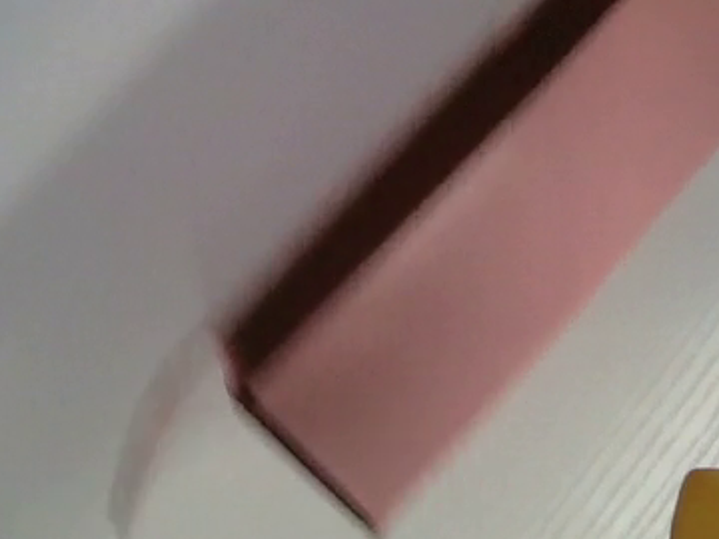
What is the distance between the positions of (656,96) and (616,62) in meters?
0.01

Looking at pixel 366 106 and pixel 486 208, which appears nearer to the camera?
pixel 486 208

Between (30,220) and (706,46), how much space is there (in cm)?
21.1

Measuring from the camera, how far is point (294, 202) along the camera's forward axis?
0.872 ft

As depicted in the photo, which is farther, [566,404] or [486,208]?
[566,404]

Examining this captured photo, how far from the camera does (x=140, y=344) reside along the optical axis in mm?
259

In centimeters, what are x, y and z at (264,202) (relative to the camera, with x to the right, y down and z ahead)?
(-3.2, -2.3, 26.5)

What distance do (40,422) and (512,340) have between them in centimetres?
16.5

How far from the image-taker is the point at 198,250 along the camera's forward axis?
0.26 metres

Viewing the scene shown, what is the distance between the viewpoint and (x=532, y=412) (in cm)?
25.2

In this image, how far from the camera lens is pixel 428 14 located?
27.4cm

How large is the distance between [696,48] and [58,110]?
0.666ft

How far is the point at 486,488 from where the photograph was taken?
0.25m

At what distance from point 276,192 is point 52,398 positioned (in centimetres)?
10.0

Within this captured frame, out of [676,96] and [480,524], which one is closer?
[676,96]

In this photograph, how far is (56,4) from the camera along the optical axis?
270 millimetres

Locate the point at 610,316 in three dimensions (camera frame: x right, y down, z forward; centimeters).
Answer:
(8.0, 1.5, 25.6)

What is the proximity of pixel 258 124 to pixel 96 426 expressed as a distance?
0.374 ft

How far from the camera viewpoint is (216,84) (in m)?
0.27

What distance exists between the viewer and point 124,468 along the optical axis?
255 mm

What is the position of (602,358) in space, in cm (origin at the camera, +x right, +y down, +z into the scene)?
(7.7, 2.8, 25.5)
